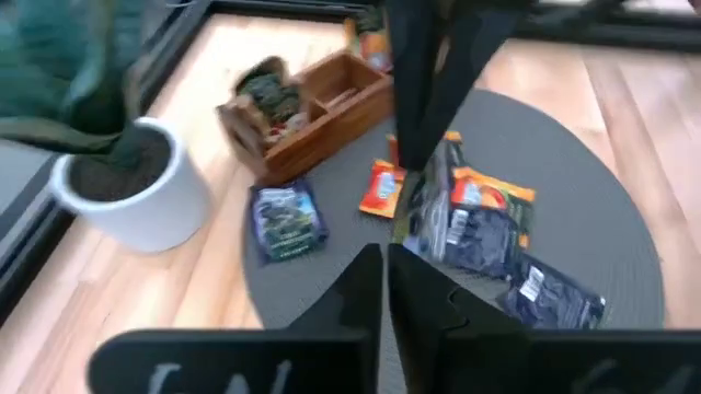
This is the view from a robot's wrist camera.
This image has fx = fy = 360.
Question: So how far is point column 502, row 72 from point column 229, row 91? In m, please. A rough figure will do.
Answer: 0.34

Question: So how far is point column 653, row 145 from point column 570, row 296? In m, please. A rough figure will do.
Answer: 0.23

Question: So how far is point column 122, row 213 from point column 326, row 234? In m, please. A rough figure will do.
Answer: 0.16

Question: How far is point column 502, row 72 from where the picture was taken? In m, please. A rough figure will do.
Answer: 0.45

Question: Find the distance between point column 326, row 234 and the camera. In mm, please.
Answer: 315

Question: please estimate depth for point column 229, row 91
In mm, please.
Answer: 428

